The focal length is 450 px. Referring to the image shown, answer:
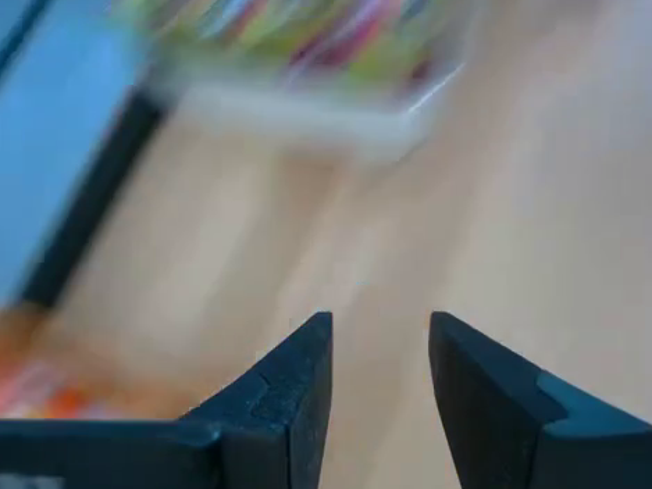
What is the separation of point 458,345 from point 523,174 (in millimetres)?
246

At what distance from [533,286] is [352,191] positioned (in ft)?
0.435

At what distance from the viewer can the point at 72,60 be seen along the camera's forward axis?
384 millimetres

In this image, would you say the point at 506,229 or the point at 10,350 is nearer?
the point at 10,350

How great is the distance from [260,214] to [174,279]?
0.244 ft

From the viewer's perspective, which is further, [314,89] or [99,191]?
[99,191]

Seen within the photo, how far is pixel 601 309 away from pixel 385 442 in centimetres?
15.5

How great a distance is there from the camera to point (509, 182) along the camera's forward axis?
0.297 metres

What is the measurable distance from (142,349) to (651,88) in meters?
0.385

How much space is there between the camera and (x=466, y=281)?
0.285 metres

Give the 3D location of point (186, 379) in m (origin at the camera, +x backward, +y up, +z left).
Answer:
(-0.293, -0.088, 0.090)

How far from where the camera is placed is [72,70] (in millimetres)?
380

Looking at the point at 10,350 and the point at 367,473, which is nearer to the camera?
the point at 10,350

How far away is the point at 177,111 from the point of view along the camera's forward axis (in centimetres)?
34.8

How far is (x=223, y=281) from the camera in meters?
0.308

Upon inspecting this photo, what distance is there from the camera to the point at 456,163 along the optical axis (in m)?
0.305

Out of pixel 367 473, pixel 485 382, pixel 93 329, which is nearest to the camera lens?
pixel 485 382

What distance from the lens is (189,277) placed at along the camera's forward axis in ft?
1.023

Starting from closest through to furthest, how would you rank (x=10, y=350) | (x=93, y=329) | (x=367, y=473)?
(x=10, y=350) → (x=367, y=473) → (x=93, y=329)

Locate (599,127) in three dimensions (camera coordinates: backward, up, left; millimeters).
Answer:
(-296, 79, -184)

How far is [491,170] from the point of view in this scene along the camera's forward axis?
0.300 meters

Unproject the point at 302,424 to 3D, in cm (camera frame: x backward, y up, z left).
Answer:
(-6.6, -2.7, 0.3)

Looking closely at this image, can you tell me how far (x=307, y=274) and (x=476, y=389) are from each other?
0.750 feet
